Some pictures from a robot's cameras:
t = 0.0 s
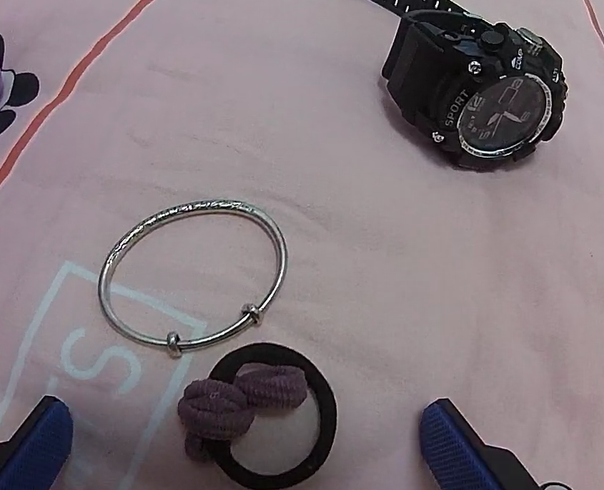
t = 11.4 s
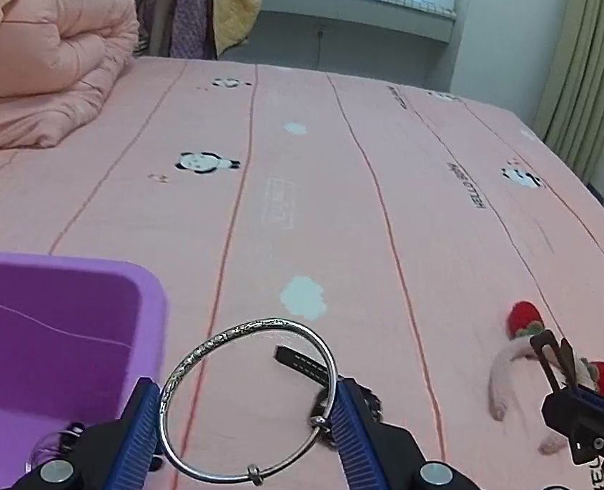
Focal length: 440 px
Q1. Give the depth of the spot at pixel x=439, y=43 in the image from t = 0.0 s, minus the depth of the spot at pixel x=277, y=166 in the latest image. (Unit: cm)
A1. -73.2 centimeters.

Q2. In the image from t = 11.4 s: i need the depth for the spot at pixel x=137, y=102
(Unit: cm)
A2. 110.5 centimeters.

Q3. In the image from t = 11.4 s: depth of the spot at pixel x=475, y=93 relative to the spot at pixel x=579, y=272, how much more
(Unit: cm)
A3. 163.8 centimeters.

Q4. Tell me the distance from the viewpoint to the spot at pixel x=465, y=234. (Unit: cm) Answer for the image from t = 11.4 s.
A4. 74.5 centimeters.

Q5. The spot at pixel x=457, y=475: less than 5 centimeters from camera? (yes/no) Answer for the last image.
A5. No.

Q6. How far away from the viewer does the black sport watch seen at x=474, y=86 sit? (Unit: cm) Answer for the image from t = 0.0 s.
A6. 12.2 centimeters.

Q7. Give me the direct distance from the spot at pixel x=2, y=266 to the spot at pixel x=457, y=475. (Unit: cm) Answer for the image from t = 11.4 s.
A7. 31.7 centimeters.

